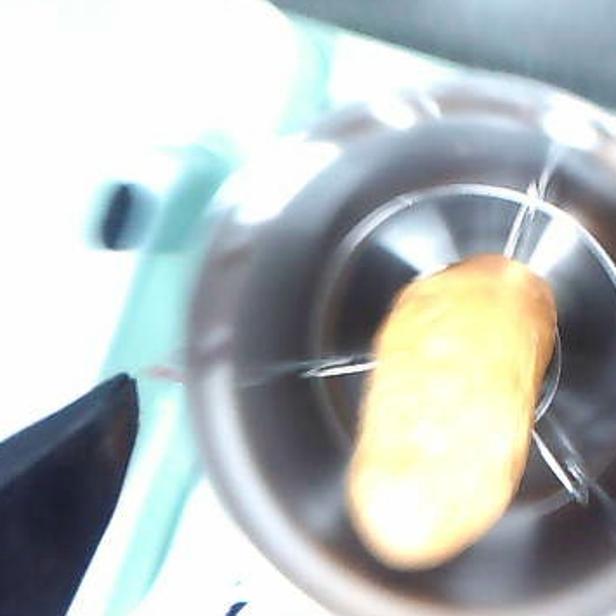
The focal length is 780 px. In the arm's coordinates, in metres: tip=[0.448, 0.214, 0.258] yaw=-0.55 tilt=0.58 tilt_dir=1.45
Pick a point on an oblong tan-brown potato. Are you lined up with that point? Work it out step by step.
Oblong tan-brown potato: pixel (465, 340)
Spot straight below the gripper: (484, 373)
Error right in the picture ~ -0.006 m
Error up in the picture ~ 0.008 m
Picture right, in the arm's axes = (cos(yaw), sin(yaw)) = (cos(-0.55), sin(-0.55)) = (0.853, -0.523)
Picture up, in the arm's axes = (-sin(yaw), cos(yaw)) = (0.523, 0.853)
Move = error right * picture right + error up * picture up = -0.006 * (0.853, -0.523) + 0.008 * (0.523, 0.853) = (-0.001, 0.010) m
Goal = tip + move = (0.448, 0.214) + (-0.001, 0.010) = (0.447, 0.224) m
Distance to move = sqrt((-0.001)**2 + 0.010**2) = 0.010 m
Lined up (within 0.02 m)? 0.010 < 0.02, so yes
